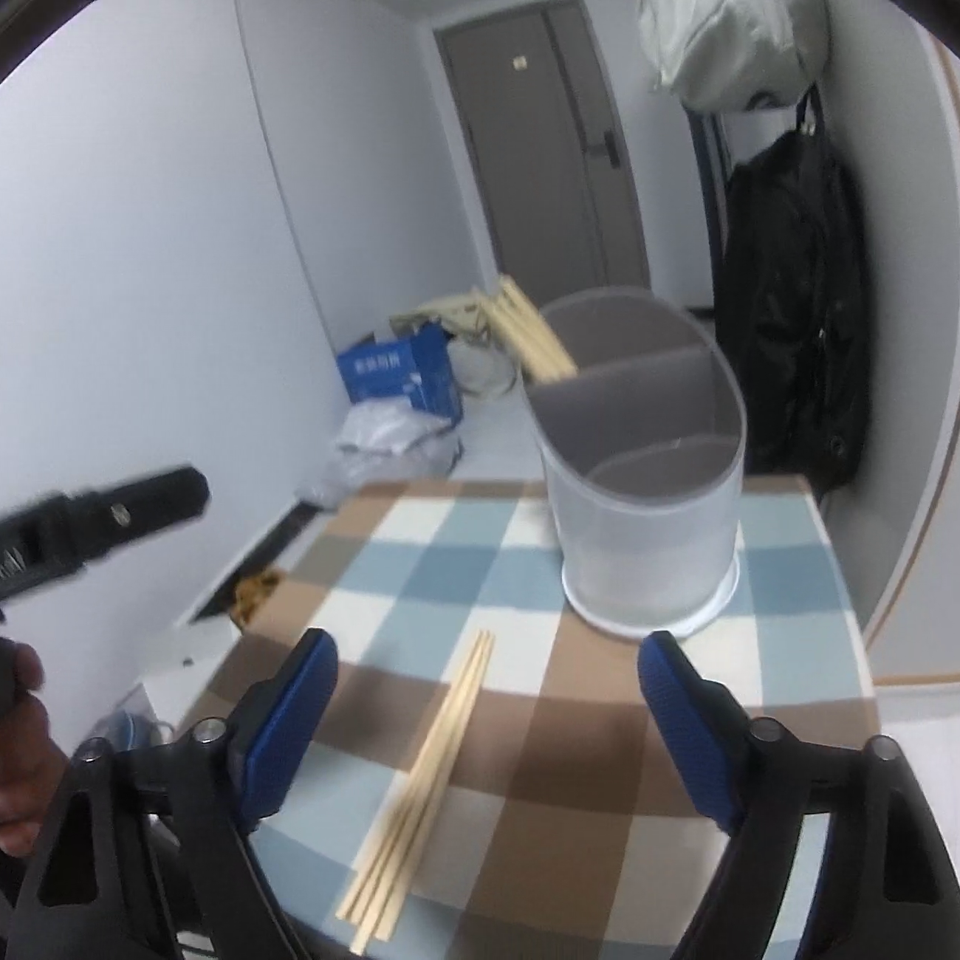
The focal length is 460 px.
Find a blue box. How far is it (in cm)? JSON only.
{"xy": [412, 368], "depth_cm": 133.3}
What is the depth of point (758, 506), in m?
0.320
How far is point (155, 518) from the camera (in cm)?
10.9
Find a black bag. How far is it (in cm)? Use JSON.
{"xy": [794, 284], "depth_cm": 32.6}
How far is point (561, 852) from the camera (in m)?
0.164
